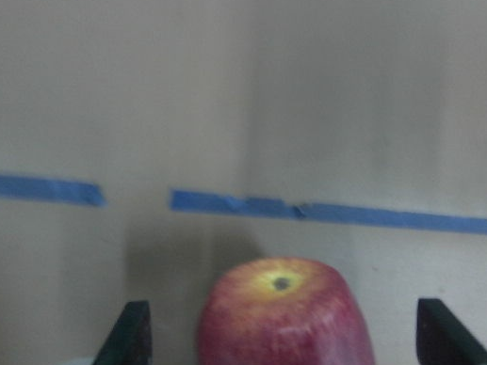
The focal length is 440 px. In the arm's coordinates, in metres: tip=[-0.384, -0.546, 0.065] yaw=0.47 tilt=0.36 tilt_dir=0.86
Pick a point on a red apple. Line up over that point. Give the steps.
Red apple: at (280, 316)
Going straight down, the gripper lands at: (226, 266)
Gap right in the image ~ 0.010 m
Gap up in the image ~ -0.012 m
Image right, in the arm's axes = (cos(yaw), sin(yaw)) = (cos(0.47), sin(0.47)) = (0.892, 0.453)
Image up, in the arm's axes = (-sin(yaw), cos(yaw)) = (-0.453, 0.892)
Move = gap right * image right + gap up * image up = 0.010 * (0.892, 0.453) + (-0.012) * (-0.453, 0.892) = (0.014, -0.006) m
Target = tip + move = (-0.384, -0.546) + (0.014, -0.006) = (-0.370, -0.552) m
Length of the move = sqrt(0.014**2 + (-0.006)**2) = 0.015 m
Lined up to begin with (within 0.02 m)? 0.015 < 0.02, so yes
